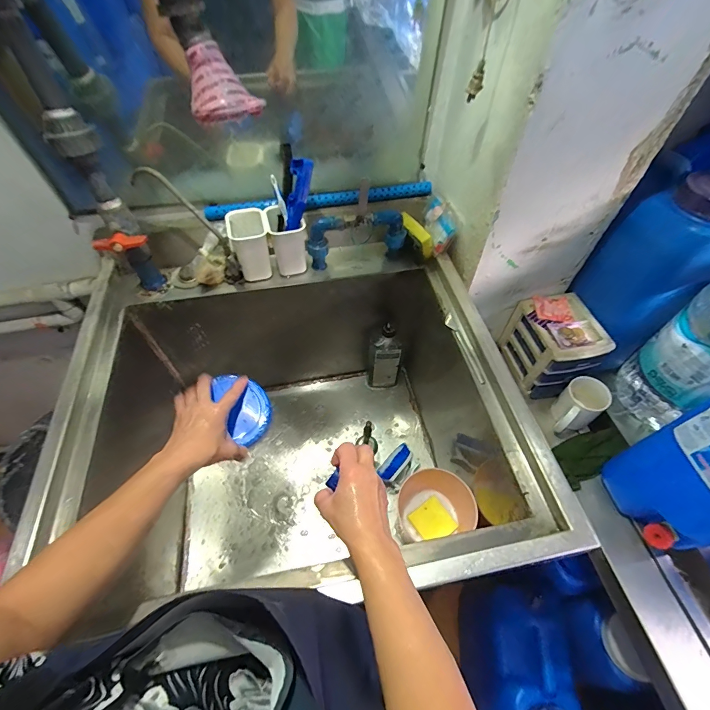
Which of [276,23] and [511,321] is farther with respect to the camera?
[276,23]

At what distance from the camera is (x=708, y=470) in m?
0.514

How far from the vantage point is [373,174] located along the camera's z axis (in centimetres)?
83.7

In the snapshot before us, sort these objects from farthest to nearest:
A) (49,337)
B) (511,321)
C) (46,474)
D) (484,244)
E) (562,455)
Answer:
1. (49,337)
2. (511,321)
3. (562,455)
4. (484,244)
5. (46,474)

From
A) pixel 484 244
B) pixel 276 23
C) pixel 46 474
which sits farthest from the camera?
pixel 276 23

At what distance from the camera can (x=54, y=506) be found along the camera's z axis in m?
0.490

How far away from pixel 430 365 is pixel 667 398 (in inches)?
20.56

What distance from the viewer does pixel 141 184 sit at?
672mm

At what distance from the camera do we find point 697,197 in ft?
1.996

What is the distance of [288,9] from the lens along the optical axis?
3.967 feet

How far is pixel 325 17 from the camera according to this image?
185.4 centimetres

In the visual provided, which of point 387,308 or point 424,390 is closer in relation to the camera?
point 387,308

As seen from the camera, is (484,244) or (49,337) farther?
(49,337)

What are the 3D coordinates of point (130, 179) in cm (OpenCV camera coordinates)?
(-39.8, -31.2, 64.9)

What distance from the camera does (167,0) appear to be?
306mm

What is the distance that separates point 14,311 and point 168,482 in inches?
31.68

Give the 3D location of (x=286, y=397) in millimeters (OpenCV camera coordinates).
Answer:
(-194, 122, 1044)

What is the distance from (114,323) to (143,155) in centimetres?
35.8

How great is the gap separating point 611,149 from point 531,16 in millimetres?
234

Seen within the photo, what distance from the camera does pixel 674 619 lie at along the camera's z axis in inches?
24.53

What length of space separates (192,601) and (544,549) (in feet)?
1.336

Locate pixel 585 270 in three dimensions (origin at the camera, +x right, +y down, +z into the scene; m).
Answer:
(0.503, -0.184, 0.800)

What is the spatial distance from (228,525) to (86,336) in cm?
51.5
